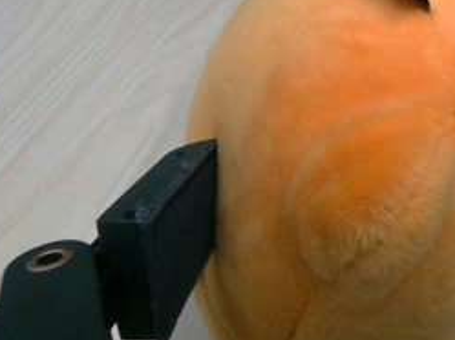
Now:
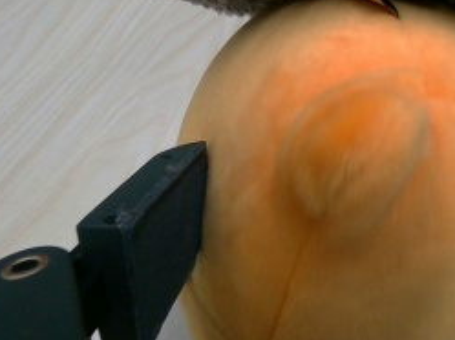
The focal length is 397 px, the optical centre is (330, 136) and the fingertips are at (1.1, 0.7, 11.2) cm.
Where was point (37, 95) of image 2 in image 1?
[54, 66]
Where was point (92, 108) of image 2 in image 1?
[109, 77]
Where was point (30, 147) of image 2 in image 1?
[48, 114]
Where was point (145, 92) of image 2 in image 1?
[162, 61]
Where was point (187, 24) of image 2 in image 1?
out of view
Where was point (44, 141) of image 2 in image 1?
[63, 109]
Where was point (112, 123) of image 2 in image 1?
[129, 91]
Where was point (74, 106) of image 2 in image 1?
[91, 76]
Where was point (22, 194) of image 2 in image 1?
[43, 159]
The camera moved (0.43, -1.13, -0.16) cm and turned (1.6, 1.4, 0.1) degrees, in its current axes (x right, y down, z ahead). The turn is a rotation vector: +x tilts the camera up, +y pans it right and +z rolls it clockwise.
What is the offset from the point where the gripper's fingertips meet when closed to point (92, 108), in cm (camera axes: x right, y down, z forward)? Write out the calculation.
Match in image 1: (109, 77)
Lens distortion: small
With the camera's turn undone = (109, 77) rotated by (-1.6, -1.4, -0.1) degrees = (97, 88)
Shift in y = 88 - 108 = -20 px
Pixels from centre = 88 - 136 = -48 px
Depth = (focal length · move down - pixels from centre · move ahead) / shift = (397 · (-1.13) - (-48) · (-0.16)) / (-20) = (-448.61 - 7.68) / (-20) = -456.29 / (-20) = 22.8 cm
Right of the camera ≈ -13.8 cm
Down from the camera ≈ -1.6 cm
Offset = (right, down, depth) - fingertips = (-13.8, -1.6, 22.8) - (1.1, 0.7, 11.2) = (-14.9, -2.3, 11.6) cm
If I closed now, would that point be between the fingertips? no
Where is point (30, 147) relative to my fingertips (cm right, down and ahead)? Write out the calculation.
Match in image 1: (48, 114)
Lens distortion: small
With the camera's turn undone = (48, 114) rotated by (-1.6, -1.4, -0.1) degrees = (33, 125)
Shift in y = 125 - 147 = -22 px
Pixels from centre = 125 - 136 = -11 px
Depth = (focal length · move down - pixels from centre · move ahead) / shift = (397 · (-1.13) - (-11) · (-0.16)) / (-22) = (-448.61 - 1.76) / (-22) = -450.37 / (-22) = 20.5 cm
Right of the camera ≈ -15.7 cm
Down from the camera ≈ 0.6 cm
Offset = (right, down, depth) - fingertips = (-15.7, 0.6, 20.5) - (1.1, 0.7, 11.2) = (-16.8, -0.1, 9.3) cm
If I closed now, would that point be between the fingertips? no
